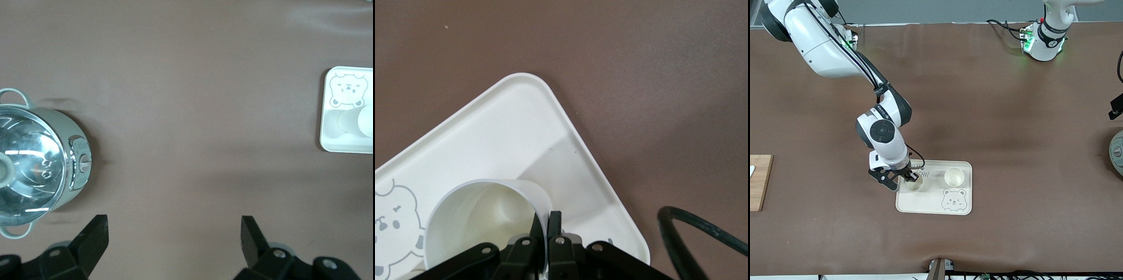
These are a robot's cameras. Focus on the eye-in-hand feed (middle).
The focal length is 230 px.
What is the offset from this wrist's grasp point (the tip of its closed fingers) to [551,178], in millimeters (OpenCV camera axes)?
(0, -24, 51)

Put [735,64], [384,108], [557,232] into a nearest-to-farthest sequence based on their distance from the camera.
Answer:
[557,232] < [735,64] < [384,108]

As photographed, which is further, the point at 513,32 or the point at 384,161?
the point at 384,161

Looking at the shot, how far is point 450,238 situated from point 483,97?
4.99 inches

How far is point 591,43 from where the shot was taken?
8.32 inches

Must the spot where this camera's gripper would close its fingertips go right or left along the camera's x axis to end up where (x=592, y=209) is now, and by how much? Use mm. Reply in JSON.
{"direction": "right", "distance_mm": 39}

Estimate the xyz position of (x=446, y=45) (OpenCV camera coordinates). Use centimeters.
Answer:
(-12.1, -9.9, 23.3)

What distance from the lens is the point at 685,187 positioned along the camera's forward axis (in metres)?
0.201

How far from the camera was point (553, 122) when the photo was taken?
0.698 feet

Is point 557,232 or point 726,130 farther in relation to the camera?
point 726,130

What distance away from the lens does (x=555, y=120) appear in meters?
0.212

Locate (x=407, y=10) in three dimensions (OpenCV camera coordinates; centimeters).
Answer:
(-16.6, -13.8, 23.8)

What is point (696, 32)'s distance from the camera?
19.8 centimetres

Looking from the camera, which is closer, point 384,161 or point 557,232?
point 557,232

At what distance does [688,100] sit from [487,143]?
0.192 m

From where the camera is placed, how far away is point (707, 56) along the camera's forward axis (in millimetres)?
197

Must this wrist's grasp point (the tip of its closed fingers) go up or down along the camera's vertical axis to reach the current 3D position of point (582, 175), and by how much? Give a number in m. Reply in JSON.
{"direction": "up", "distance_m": 0.028}

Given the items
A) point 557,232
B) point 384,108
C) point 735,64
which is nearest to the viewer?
point 557,232

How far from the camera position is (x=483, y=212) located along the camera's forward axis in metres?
0.186

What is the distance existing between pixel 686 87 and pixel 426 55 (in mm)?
260

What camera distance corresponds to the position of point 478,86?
0.228m

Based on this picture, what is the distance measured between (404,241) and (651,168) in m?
0.268

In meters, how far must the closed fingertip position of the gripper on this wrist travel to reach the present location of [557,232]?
0.036

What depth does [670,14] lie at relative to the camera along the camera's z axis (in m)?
0.201

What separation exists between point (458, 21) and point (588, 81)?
0.149m

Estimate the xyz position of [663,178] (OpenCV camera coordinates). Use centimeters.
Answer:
(9.1, 3.4, 20.3)

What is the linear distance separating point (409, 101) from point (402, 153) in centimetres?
5.5
